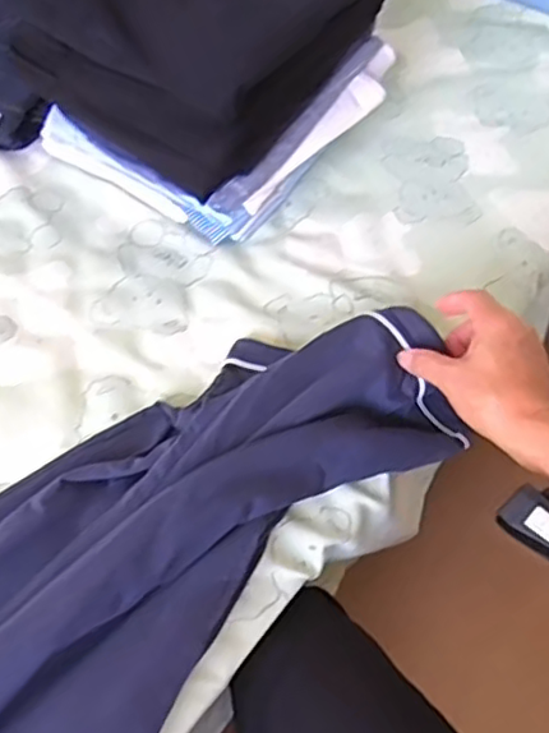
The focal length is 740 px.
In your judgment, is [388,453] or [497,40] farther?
[497,40]

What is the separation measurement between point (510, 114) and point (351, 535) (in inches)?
23.20

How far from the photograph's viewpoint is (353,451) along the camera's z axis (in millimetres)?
591

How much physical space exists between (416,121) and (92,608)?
69.4 centimetres

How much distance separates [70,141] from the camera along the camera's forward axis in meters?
0.80

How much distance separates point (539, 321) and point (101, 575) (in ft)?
1.77

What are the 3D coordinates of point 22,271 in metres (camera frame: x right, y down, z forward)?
(-0.248, -0.092, 0.725)

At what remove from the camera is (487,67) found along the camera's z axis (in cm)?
97.2

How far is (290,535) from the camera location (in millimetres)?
563

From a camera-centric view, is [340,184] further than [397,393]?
Yes

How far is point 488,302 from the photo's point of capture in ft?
1.92

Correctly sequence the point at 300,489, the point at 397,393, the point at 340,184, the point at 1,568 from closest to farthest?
the point at 1,568 → the point at 300,489 → the point at 397,393 → the point at 340,184

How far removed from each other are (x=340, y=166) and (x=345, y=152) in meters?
0.02

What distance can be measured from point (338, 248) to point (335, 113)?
5.48 inches

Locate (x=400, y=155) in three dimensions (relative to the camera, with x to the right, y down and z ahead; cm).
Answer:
(14.2, -23.8, 87.0)

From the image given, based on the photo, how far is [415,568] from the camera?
0.78 metres

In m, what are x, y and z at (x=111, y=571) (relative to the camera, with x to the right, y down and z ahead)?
(-0.108, 0.136, 0.477)

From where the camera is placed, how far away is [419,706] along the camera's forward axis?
21.35 inches

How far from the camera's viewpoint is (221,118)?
2.077ft

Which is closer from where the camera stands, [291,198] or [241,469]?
[241,469]

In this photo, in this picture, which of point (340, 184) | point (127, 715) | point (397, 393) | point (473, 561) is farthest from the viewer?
point (340, 184)

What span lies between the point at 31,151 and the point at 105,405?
355 millimetres

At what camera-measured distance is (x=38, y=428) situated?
0.61m
